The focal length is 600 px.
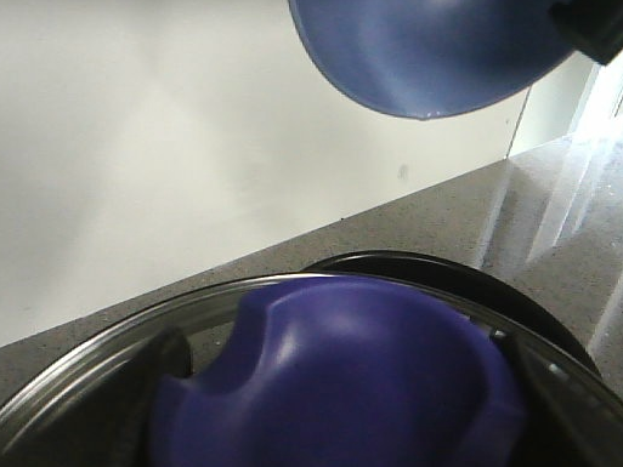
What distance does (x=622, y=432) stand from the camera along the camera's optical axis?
8.2 centimetres

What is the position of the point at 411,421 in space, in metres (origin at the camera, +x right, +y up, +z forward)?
(0.016, -0.030, 0.096)

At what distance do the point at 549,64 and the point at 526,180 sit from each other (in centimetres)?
62.8

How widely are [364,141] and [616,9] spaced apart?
0.447 m

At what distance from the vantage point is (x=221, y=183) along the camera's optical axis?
510 mm

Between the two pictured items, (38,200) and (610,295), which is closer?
(38,200)

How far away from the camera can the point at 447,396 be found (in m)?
0.096

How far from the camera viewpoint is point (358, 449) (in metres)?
0.093

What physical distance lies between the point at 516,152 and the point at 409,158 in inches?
11.31

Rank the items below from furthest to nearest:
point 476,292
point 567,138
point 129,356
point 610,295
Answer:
point 567,138, point 610,295, point 476,292, point 129,356

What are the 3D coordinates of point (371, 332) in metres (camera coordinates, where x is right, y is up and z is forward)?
(0.010, -0.017, 0.104)

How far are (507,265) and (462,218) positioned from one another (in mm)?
92

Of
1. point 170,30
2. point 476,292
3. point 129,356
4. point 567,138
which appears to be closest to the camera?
point 129,356

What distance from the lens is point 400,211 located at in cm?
70.1

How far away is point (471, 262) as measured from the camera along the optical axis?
0.630 m

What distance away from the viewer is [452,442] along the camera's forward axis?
9.3cm

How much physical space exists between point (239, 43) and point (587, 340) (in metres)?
0.401

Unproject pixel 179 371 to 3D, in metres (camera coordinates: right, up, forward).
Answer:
(-0.024, -0.025, 0.112)

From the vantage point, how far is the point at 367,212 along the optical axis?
0.687 meters

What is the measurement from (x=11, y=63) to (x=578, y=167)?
0.782 m

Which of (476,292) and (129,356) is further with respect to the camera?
(476,292)

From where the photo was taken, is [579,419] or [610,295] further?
[610,295]

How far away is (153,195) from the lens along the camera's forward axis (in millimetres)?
467
